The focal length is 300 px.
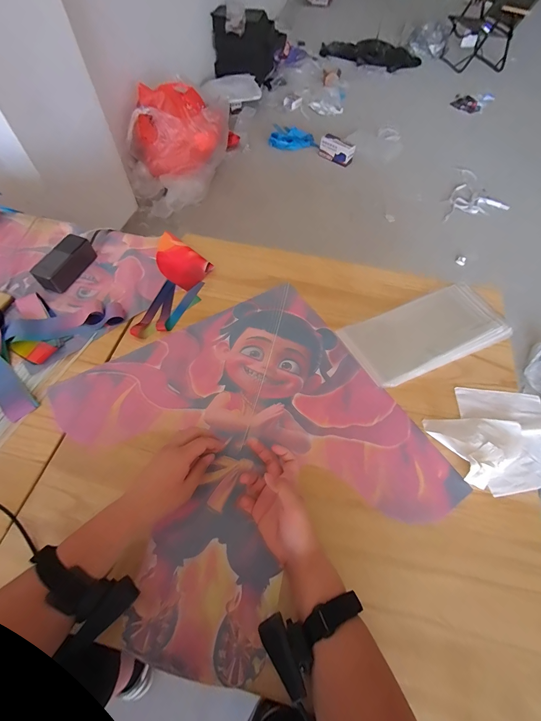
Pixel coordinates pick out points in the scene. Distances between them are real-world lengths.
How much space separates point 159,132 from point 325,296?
4.536 feet

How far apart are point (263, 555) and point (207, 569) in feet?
0.26

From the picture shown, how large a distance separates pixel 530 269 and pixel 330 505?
1602mm

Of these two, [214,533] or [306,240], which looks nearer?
[214,533]

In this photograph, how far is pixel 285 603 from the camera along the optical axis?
0.39 meters

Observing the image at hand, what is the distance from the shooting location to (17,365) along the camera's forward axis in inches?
22.02

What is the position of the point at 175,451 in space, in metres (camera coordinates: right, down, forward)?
(-0.134, 0.129, 0.428)

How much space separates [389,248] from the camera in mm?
1540

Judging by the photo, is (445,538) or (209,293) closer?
(445,538)

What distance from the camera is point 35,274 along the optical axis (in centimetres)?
61.8

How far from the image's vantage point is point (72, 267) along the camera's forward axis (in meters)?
0.66

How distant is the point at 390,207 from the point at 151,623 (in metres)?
1.90

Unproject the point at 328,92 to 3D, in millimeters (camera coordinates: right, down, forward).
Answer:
(418, -1937, 2194)

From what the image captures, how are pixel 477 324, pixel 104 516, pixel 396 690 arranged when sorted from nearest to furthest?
pixel 396 690 < pixel 104 516 < pixel 477 324

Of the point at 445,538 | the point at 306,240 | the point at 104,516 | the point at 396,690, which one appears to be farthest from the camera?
the point at 306,240

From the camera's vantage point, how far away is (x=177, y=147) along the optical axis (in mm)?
1469

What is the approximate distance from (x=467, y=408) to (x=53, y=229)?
998mm

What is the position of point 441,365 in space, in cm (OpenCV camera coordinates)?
(33.4, 0.9, 59.2)

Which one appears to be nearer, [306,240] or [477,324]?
[477,324]

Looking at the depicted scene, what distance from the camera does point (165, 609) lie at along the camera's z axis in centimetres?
39.6

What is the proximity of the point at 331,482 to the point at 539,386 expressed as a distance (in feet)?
3.53

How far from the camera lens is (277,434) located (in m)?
0.51

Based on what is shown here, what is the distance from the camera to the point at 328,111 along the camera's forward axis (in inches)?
83.39
